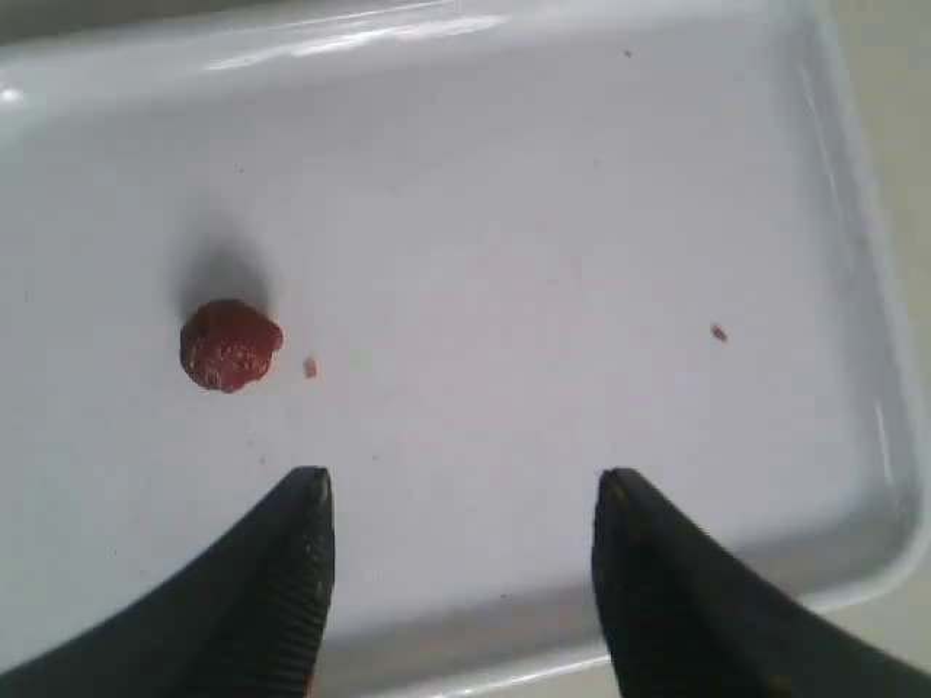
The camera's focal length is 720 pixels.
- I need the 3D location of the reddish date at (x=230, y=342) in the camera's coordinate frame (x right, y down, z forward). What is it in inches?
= (-2.3, 0.2, 7.2)
